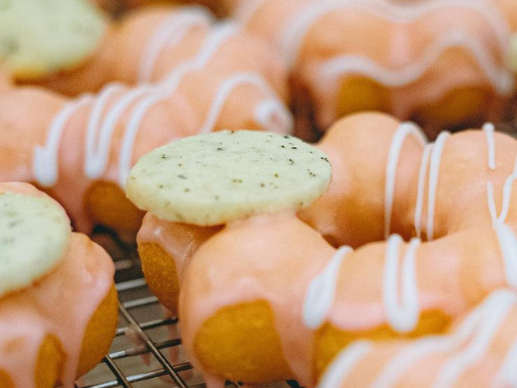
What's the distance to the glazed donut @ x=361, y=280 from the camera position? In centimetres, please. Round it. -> Roughly 28 centimetres.
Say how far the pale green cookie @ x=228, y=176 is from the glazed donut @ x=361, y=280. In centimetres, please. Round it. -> That's roughly 3 centimetres.
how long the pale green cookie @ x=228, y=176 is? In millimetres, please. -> It's 37 millimetres long.
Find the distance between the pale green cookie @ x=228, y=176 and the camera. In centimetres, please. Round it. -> It's roughly 29 centimetres from the lens.
